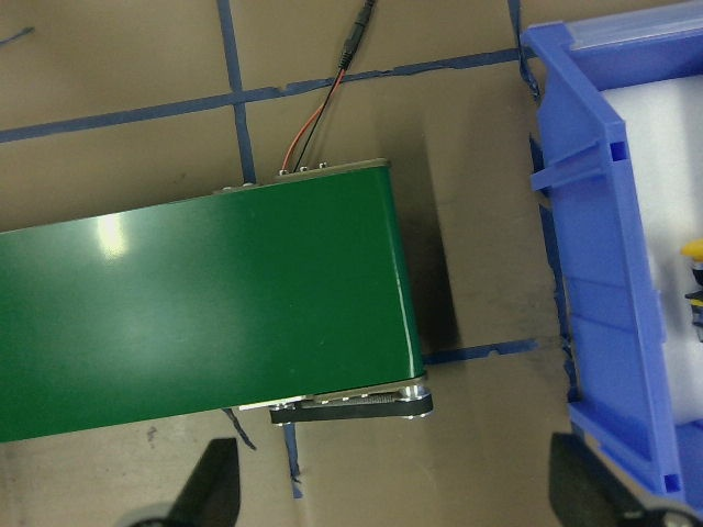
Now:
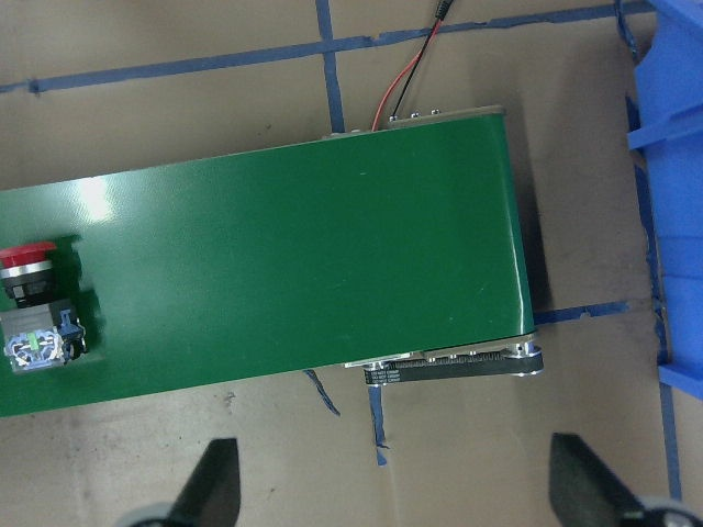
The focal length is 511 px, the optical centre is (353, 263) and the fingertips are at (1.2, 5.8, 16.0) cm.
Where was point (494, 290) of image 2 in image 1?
[383, 337]
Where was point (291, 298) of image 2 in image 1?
[194, 344]
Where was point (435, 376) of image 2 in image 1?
[333, 416]
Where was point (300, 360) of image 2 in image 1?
[207, 402]
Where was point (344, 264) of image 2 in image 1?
[242, 312]
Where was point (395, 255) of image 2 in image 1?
[289, 303]
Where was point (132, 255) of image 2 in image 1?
[52, 304]
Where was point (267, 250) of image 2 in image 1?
[171, 300]
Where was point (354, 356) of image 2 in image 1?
[255, 398]
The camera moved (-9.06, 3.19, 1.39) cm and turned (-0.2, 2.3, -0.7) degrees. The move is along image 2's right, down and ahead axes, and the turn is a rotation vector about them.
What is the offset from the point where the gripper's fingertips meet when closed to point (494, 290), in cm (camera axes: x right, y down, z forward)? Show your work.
Same point in image 1: (383, 337)
Lens distortion: small
With the camera's turn undone = (383, 337) rotated by (0.2, -2.3, 0.7) degrees = (362, 335)
Shift in x = 362 − 494 = -132 px
Pixels from centre = 362 − 353 = 9 px
Depth = (focal length × move right − pixels from centre × move ahead) ÷ shift = (511 × (-9.06) − 9 × 1.39) ÷ (-132) = (-4629.66 − 12.51) ÷ (-132) = -4642.17 ÷ (-132) = 35.2 cm
Right of the camera = (x − centre x) × depth ÷ focal length = (494 − 353) × 35.2 ÷ 511 = 9.7 cm
Down from the camera = (y − centre y) × depth ÷ focal length = (290 − 263) × 35.2 ÷ 511 = 1.9 cm
Offset = (right, down, depth) − fingertips = (9.7, 1.9, 35.2) − (1.2, 5.8, 16.0) = (8.5, -3.9, 19.2) cm
If I closed now, would that point be between the fingertips? no
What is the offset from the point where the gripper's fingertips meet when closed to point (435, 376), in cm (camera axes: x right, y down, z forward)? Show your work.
Same point in image 1: (333, 416)
Lens distortion: small
With the camera's turn undone = (333, 416) rotated by (0.2, -2.3, 0.7) degrees = (311, 414)
Shift in x = 311 − 435 = -124 px
Pixels from centre = 311 − 353 = -42 px
Depth = (focal length × move right − pixels from centre × move ahead) ÷ shift = (511 × (-9.06) − (-42) × 1.39) ÷ (-124) = (-4629.66 − (-58.38)) ÷ (-124) = -4571.28 ÷ (-124) = 36.9 cm
Right of the camera = (x − centre x) × depth ÷ focal length = (435 − 353) × 36.9 ÷ 511 = 5.9 cm
Down from the camera = (y − centre y) × depth ÷ focal length = (376 − 263) × 36.9 ÷ 511 = 8.2 cm
Offset = (right, down, depth) − fingertips = (5.9, 8.2, 36.9) − (1.2, 5.8, 16.0) = (4.7, 2.4, 20.9) cm
If I closed now, would that point be between the fingertips? no
